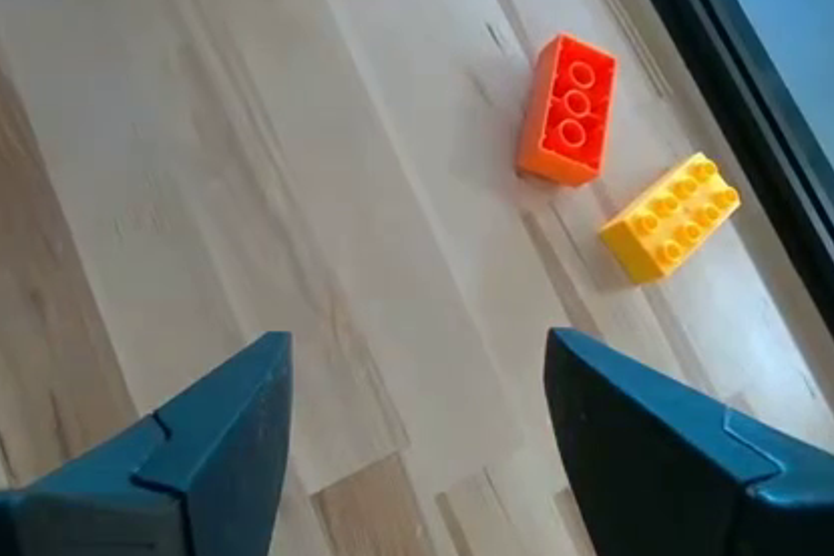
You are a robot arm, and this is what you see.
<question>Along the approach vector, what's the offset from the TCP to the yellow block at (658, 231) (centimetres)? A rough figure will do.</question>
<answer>18</answer>
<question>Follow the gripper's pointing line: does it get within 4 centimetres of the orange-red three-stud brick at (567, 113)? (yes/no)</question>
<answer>No</answer>
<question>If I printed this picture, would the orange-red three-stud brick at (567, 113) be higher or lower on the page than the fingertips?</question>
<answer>Higher</answer>
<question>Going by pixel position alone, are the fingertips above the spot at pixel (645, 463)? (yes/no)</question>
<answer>Yes</answer>
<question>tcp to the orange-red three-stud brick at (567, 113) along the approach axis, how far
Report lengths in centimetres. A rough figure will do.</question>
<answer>21</answer>
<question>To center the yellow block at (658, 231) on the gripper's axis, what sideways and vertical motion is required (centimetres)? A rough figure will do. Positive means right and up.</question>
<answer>(12, -4)</answer>
